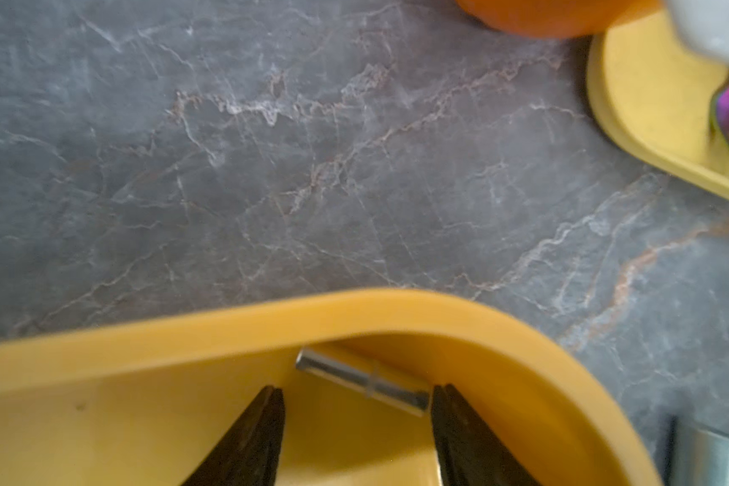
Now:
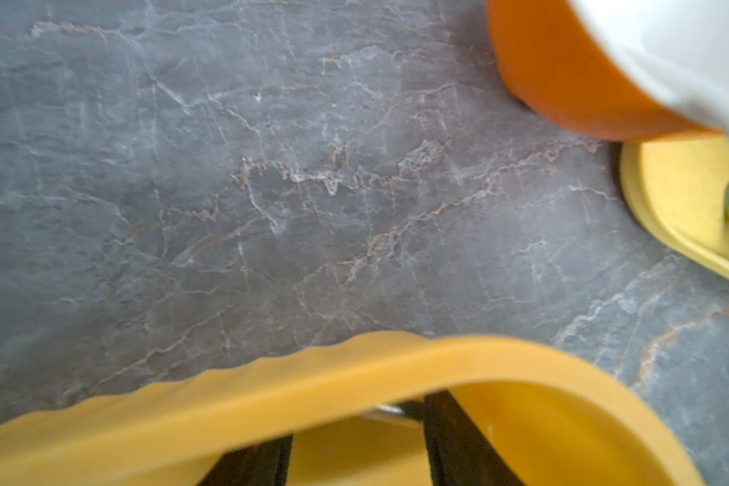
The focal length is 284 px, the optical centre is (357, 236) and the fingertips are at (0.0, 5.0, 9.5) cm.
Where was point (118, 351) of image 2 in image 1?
[64, 286]
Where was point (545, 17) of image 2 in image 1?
out of view
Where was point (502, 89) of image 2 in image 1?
[452, 6]
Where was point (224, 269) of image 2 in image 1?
[164, 203]
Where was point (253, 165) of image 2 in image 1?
[188, 99]
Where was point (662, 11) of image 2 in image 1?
out of view
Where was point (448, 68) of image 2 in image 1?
out of view
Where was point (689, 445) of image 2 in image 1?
[672, 370]
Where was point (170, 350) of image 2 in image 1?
[114, 283]
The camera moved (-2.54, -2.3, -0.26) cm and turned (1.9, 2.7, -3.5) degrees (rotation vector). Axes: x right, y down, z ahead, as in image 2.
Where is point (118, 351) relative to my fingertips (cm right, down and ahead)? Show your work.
Same point in image 1: (64, 286)
Lens distortion: small
With the camera's turn undone = (64, 286) rotated by (-1.9, -2.7, 3.5) degrees = (30, 279)
Disparity in x = 30 - 118 = -88 px
Pixels from centre = 30 - 357 = -327 px
Depth = (focal length * move right - pixels from centre * move ahead) / disparity = (284 * (-2.54) - (-327) * (-0.26)) / (-88) = (-721.36 - 85.02) / (-88) = -806.38 / (-88) = 9.2 cm
Right of the camera ≈ -7.7 cm
Down from the camera ≈ 3.5 cm
Offset = (right, down, depth) - fingertips = (-7.7, 3.5, 9.2) - (0.0, 5.0, 9.5) = (-7.7, -1.5, -0.3) cm
If I closed now, would that point be between the fingertips? no
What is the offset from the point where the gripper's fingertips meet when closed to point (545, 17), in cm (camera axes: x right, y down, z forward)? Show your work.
Same point in image 1: out of view, so can't triangulate
Depth ≈ 7.7 cm
Right of the camera ≈ 5.1 cm
Down from the camera ≈ -5.6 cm
Offset = (right, down, depth) - fingertips = (5.1, -5.6, 7.7) - (0.0, 5.0, 9.5) = (5.1, -10.6, -1.8) cm
If I closed now, would that point be between the fingertips? no
